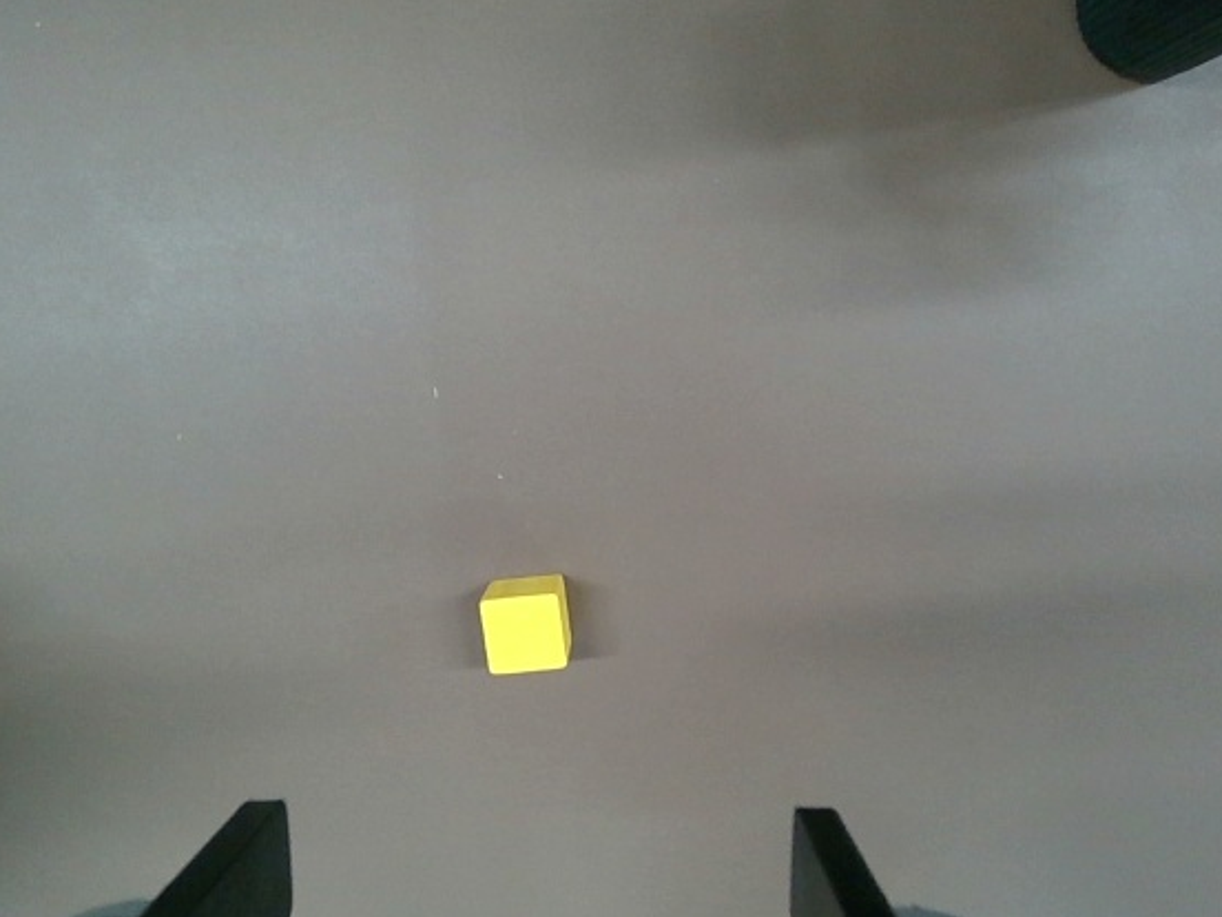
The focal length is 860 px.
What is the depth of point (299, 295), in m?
0.543
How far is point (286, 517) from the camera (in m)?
0.573
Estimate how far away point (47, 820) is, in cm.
62.5
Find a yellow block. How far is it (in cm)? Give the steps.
Pixel: (523, 608)
Opposite edges: (484, 629), (567, 620)
Size in pixels = sqrt((567 - 484)^2 + (629 - 620)^2) = 83 px
True size: about 5.2 cm
Depth = focal length * true size / size in pixels = 860 * 5.2 / 83 = 53.9 cm
